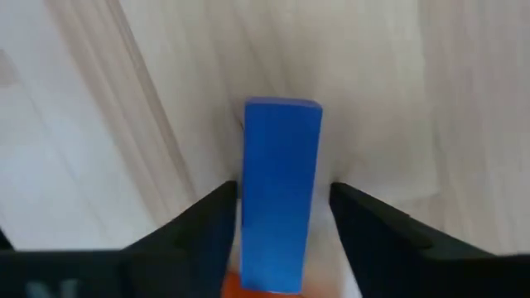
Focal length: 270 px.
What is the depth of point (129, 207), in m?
0.11
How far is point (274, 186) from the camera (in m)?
0.09
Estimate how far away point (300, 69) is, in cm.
8.8
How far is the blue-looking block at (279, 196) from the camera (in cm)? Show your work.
True size ≈ 2.4 cm
Opposite edges: (242, 195), (312, 197)
Apparent size = √((312 − 242)² + (197 − 195)²) = 70 px
Distance from the camera = focal length × true size ÷ apparent size = 270 × 2.4 ÷ 70 = 9.3 cm
